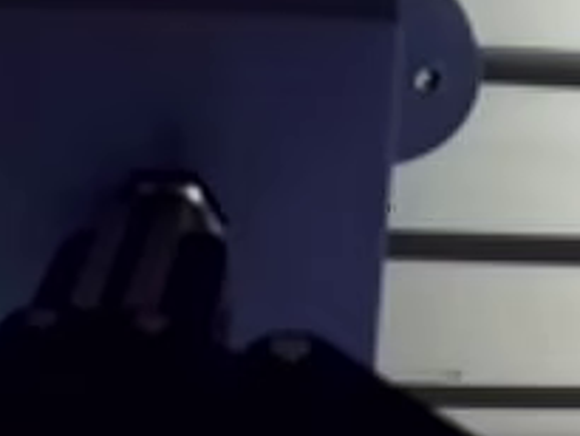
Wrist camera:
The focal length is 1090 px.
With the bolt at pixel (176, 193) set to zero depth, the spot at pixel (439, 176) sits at 82mm.
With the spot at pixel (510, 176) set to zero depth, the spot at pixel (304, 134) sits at -83mm.
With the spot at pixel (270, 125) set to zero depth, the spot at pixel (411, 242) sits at 101mm.
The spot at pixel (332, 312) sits 193mm from the camera.
